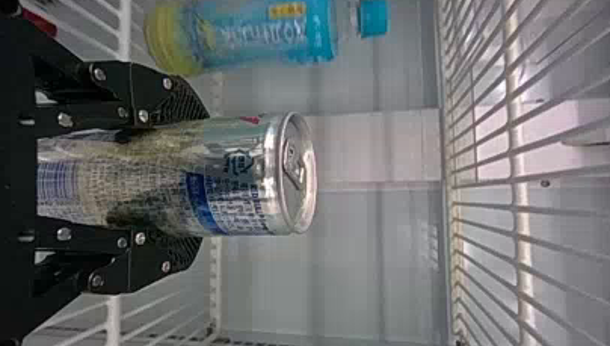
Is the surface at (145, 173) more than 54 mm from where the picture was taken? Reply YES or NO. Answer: YES
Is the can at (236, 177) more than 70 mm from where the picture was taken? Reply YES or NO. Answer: YES
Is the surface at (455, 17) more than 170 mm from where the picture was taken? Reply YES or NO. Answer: YES
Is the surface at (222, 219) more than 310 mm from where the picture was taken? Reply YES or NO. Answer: NO
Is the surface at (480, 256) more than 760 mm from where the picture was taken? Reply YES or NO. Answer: NO
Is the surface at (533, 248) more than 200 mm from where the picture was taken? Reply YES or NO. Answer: YES
